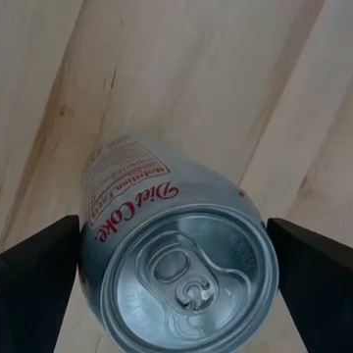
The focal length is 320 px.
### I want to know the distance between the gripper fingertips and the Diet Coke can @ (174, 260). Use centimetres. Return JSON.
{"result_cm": 2.0}

